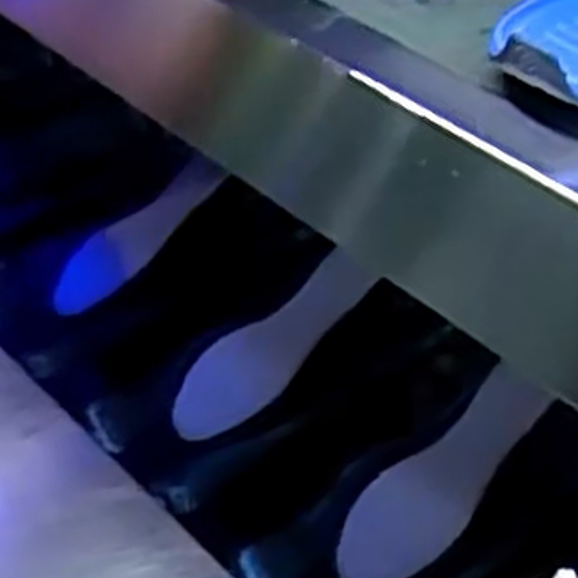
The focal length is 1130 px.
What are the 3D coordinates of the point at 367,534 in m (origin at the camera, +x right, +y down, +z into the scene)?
(0.061, 0.190, 0.895)

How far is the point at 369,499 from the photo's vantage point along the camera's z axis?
89.6 cm

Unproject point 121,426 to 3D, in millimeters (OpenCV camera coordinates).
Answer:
(-145, 118, 992)

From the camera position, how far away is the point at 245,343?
997 mm

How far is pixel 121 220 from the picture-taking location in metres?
1.134

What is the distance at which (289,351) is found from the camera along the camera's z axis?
0.987m

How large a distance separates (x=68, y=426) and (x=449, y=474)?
303mm

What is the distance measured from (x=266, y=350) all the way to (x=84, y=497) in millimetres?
211

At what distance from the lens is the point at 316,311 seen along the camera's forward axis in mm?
990

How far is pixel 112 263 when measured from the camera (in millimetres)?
1114

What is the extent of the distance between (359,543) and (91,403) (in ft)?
0.887

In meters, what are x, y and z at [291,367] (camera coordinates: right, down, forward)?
(0.002, 0.068, 0.983)

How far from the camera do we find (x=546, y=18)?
0.524 meters

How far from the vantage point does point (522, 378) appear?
901mm

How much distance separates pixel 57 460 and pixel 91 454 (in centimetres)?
2.6

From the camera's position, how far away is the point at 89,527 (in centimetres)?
83.9
